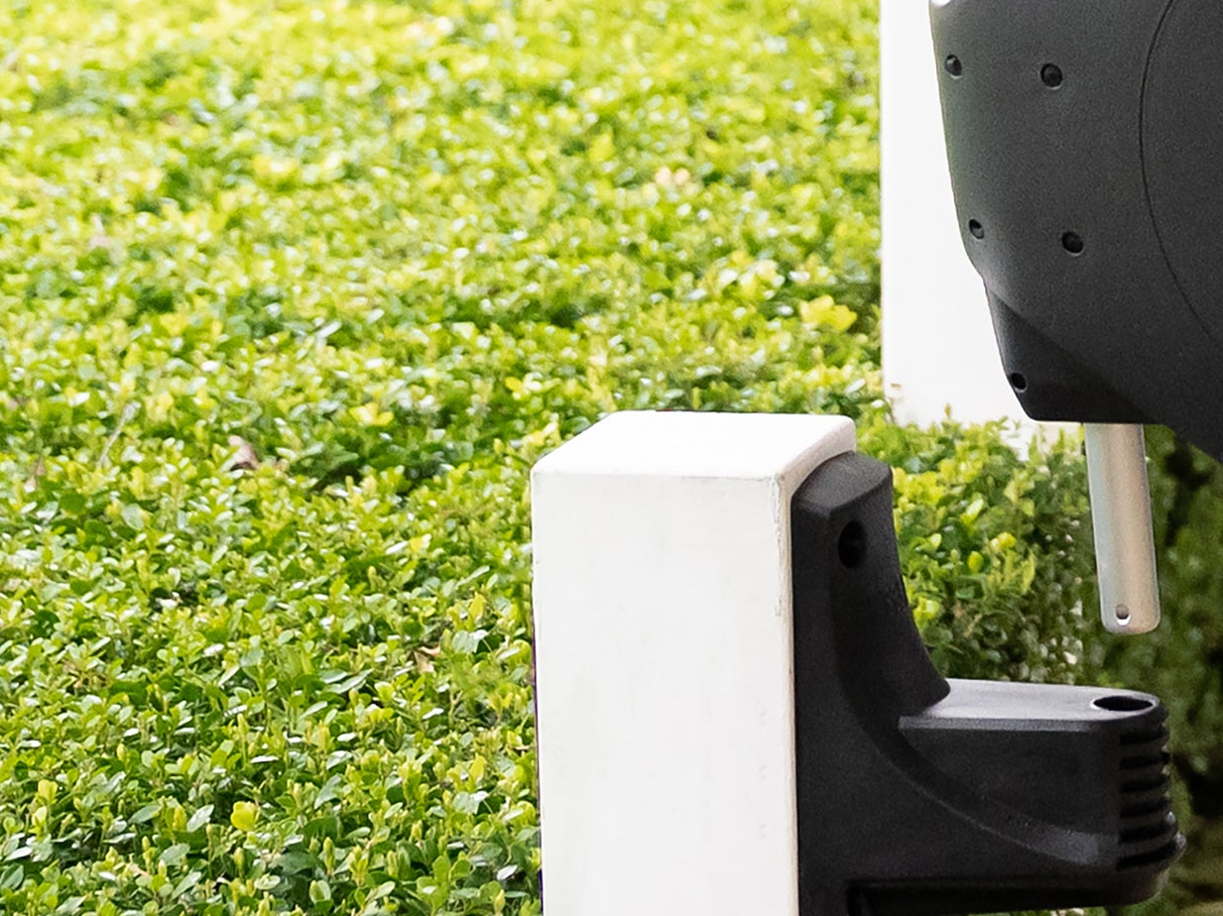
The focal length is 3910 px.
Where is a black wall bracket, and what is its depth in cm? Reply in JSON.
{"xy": [948, 750], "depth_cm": 145.8}
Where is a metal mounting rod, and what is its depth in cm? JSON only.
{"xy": [1122, 528], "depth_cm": 144.9}
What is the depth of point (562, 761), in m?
1.474
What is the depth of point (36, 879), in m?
1.548
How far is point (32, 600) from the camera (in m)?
1.824
